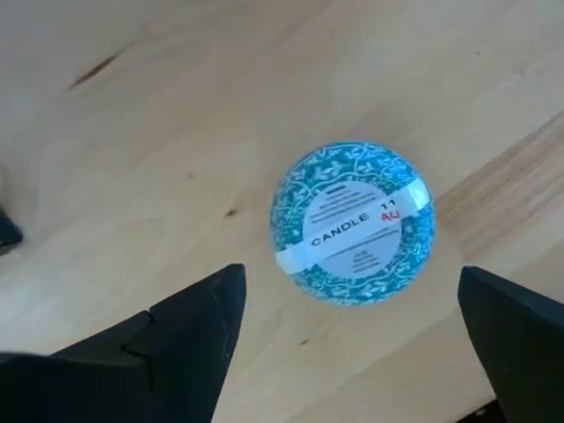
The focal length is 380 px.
How much distance separates the camera from the point at (176, 390)? Roughly is fine.
7 cm

Check whether the distance from the camera to the point at (367, 81) exceeds 6.4 cm. Yes or no?
yes

How much distance separates the camera from the point at (22, 113)? Roughly is fine.
19 cm

What distance separates the point at (477, 56) from the point at (367, 81)? Roughly is fine.
5 cm

Give the 3D distance separating the point at (176, 390) and the point at (418, 356). Roughly is fine.
14 cm

